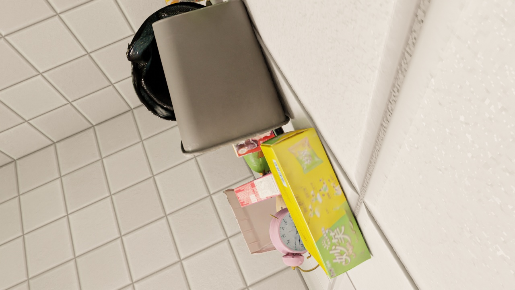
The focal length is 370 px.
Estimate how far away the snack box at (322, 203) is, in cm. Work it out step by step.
Opposite edges: (285, 133), (347, 270)
Actual size: about 23.9 cm
Apparent size = sqrt((347 - 285)^2 + (270 - 133)^2) = 150 px
Depth = focal length * actual size / apparent size = 370 * 23.9 / 150 = 59.0 cm
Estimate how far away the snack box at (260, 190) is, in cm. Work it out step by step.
Opposite edges: (237, 199), (276, 183)
Actual size: about 10.4 cm
Apparent size = sqrt((276 - 237)^2 + (199 - 183)^2) = 42 px
Depth = focal length * actual size / apparent size = 370 * 10.4 / 42 = 91.6 cm
